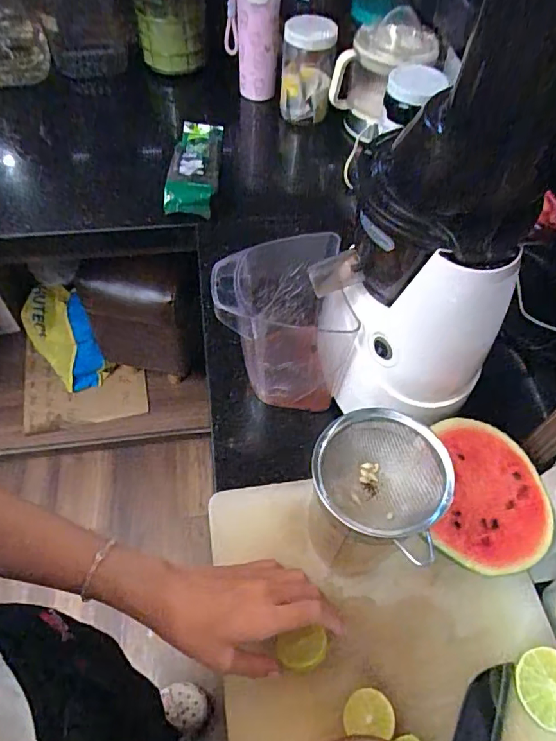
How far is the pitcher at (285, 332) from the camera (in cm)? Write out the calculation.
Edge pixels: (286, 237), (286, 408)
Actual span ≈ 19.2 cm
Apparent span = 408 - 237 = 171 px
Focal length ≈ 500 px
Distance = focal length × actual span / apparent span = 500 × 19.2 / 171 = 56.1 cm
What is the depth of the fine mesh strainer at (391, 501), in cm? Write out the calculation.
Edge pixels: (367, 408), (367, 571)
Actual span ≈ 12.2 cm
Apparent span = 571 - 408 = 163 px
Distance = focal length × actual span / apparent span = 500 × 12.2 / 163 = 37.4 cm
